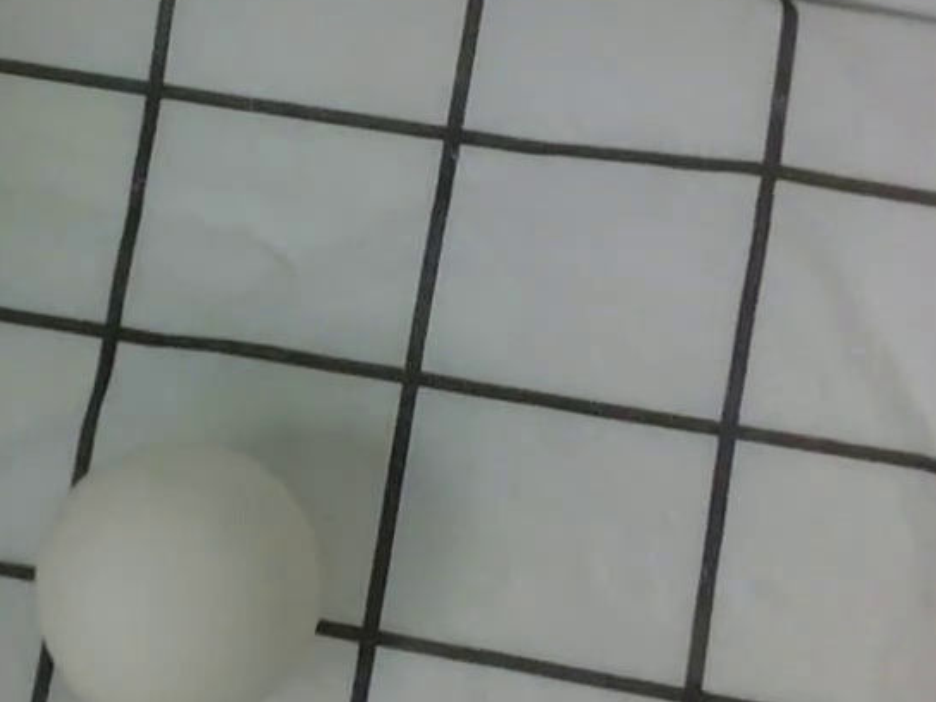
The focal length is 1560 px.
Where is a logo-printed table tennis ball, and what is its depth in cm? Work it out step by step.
Position in the image: (178, 561)
Edges: (41, 630), (315, 538)
Size in pixels = √((315 − 41)² + (630 − 538)²) = 289 px
Physical size ≈ 4.0 cm
Distance from the camera = focal length × physical size ÷ size in pixels = 1560 × 4.0 ÷ 289 = 21.6 cm
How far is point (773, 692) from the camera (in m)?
0.228
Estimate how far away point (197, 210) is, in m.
0.245
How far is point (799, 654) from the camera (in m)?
0.229
